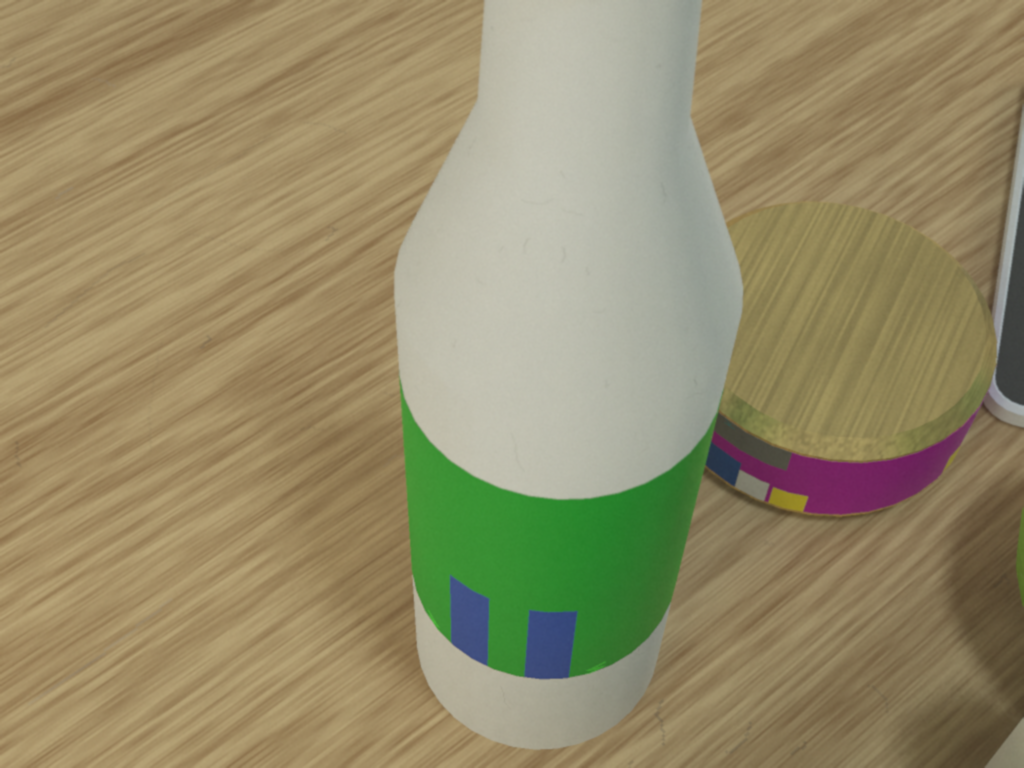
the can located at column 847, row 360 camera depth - 37.5cm.
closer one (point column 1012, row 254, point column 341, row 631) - Point column 341, row 631.
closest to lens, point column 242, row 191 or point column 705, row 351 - Point column 705, row 351.
